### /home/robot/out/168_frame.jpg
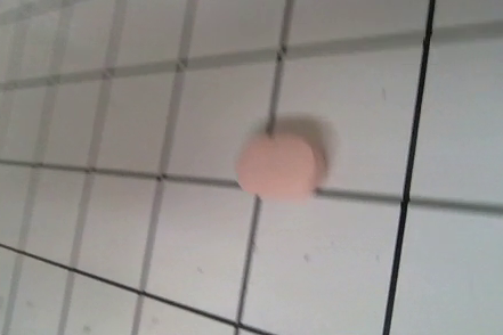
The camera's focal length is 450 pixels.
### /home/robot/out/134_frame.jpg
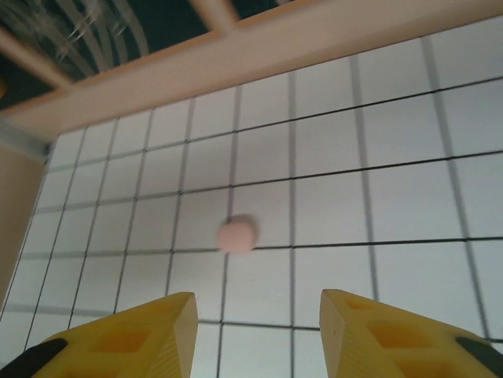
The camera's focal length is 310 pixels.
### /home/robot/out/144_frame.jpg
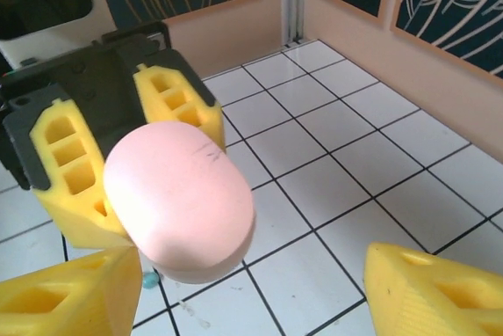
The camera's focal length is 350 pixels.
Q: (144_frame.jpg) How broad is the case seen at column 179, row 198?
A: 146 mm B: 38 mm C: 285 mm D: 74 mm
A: B
